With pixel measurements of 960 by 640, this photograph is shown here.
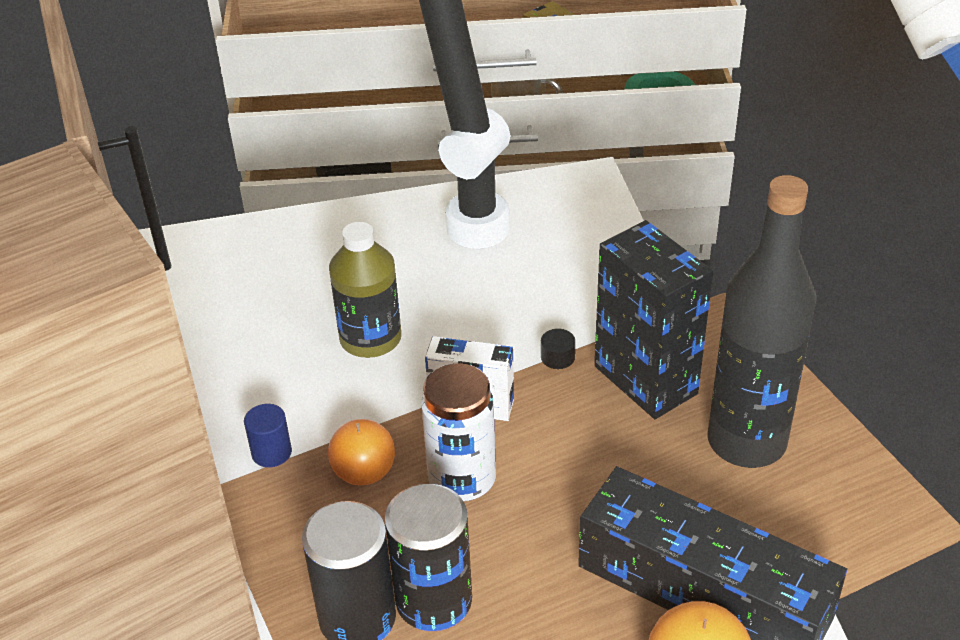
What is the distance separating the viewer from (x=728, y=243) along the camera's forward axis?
8.200ft

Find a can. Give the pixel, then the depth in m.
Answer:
[429,556], 1.029 m

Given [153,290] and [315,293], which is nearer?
[153,290]

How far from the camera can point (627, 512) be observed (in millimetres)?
1100

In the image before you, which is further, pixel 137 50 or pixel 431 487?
pixel 137 50

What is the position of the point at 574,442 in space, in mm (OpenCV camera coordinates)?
(91, 117, 1255)

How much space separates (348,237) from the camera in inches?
49.95

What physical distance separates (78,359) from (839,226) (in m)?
1.970

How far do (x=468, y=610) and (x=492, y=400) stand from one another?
18.2 centimetres

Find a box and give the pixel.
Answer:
[706, 560]

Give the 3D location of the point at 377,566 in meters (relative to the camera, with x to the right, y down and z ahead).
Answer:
(-0.081, 0.194, 1.033)

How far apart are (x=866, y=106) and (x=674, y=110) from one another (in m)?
0.942

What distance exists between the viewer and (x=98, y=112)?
288.7 centimetres

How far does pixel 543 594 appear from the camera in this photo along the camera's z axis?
1130 millimetres

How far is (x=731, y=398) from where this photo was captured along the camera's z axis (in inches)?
46.33

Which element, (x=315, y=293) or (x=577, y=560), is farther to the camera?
(x=315, y=293)

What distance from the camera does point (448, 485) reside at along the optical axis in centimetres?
118.7

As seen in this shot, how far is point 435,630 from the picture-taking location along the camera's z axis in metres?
1.100

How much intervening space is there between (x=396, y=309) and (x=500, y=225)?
7.41 inches
